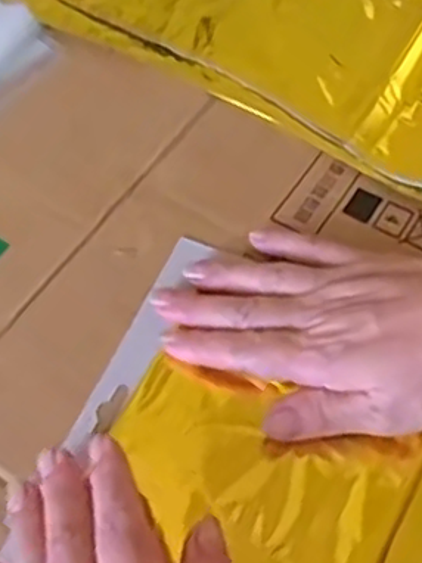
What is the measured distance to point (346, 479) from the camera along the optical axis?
36.2cm

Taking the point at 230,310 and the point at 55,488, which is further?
the point at 230,310

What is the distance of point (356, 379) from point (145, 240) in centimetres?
14.8

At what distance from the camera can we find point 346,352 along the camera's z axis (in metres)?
0.36

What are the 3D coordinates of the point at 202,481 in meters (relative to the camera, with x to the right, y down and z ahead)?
(-0.002, 0.085, 0.371)

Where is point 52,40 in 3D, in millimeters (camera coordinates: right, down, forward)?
(-99, -152, 534)

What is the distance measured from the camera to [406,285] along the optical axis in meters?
0.37

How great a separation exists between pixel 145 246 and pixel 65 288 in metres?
0.04

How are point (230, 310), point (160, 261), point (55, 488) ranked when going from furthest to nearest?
point (160, 261), point (230, 310), point (55, 488)

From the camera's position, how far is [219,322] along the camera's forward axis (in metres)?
0.40

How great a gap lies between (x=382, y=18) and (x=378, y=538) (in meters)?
0.32

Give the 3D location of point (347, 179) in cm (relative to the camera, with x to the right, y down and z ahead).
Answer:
(7.3, -5.5, 44.3)

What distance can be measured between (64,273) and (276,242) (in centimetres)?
10.9

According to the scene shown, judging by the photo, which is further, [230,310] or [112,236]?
[112,236]

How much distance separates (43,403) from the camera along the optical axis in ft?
1.34

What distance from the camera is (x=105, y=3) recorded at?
0.54 meters

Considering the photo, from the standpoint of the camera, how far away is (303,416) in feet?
1.20

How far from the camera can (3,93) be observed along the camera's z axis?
51.2cm

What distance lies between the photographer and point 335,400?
363 mm

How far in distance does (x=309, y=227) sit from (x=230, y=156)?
68 mm

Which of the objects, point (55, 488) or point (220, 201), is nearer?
point (55, 488)

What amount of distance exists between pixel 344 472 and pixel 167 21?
0.31 metres

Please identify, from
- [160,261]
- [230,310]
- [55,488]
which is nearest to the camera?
[55,488]
